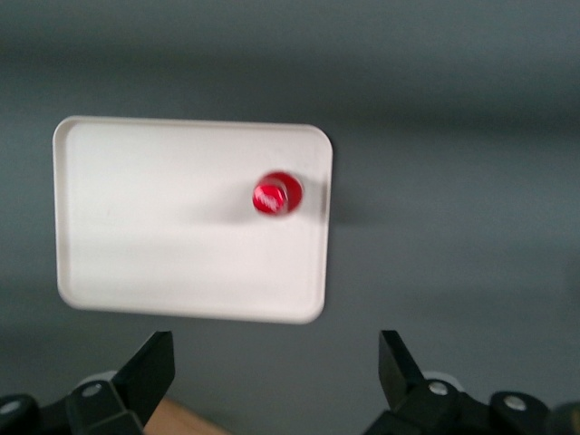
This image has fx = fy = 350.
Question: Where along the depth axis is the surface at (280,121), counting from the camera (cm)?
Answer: 46.5 cm.

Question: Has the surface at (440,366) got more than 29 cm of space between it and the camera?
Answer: Yes.

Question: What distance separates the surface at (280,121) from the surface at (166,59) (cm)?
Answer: 17.3 cm.

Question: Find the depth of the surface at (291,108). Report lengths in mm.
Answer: 463 mm.

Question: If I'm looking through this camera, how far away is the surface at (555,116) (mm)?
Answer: 454 mm.

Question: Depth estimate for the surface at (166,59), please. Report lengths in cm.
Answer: 46.0 cm.

